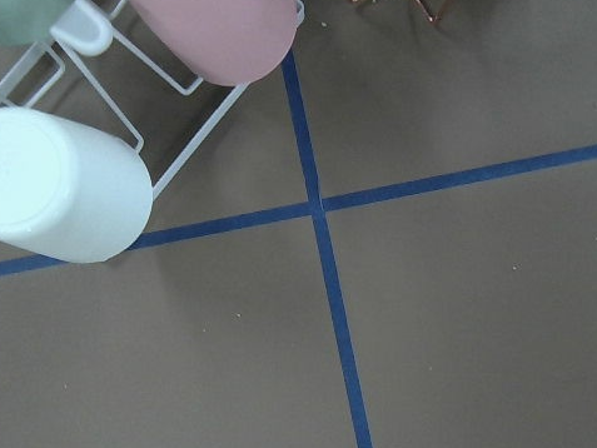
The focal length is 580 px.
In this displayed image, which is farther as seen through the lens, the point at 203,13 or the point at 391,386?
the point at 391,386

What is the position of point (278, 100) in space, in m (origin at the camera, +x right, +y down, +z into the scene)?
(-0.014, -0.085, 0.409)

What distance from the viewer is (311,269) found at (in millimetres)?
397

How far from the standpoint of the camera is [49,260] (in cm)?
40.4

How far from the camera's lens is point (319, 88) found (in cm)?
40.8

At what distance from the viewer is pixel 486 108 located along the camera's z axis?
1.322ft

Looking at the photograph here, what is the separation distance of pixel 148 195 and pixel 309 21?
18.7 cm

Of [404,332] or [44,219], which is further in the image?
[404,332]

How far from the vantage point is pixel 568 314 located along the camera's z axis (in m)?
0.388

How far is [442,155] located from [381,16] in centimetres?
10.6

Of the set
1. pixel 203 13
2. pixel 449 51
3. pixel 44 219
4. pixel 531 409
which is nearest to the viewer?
pixel 44 219

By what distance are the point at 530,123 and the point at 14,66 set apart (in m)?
0.356

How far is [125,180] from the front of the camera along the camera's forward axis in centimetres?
28.3

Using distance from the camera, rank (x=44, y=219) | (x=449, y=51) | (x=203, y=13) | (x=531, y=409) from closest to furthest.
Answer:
(x=44, y=219)
(x=203, y=13)
(x=531, y=409)
(x=449, y=51)

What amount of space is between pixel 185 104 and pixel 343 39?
118 mm

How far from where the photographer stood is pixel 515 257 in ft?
1.288

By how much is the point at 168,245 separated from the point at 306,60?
0.159 metres

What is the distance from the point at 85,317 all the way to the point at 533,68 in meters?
0.353

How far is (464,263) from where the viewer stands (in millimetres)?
394

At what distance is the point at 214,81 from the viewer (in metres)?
0.346

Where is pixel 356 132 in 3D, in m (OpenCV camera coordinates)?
(0.040, -0.063, 0.404)

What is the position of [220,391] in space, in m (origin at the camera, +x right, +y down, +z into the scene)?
(-0.052, 0.113, 0.391)
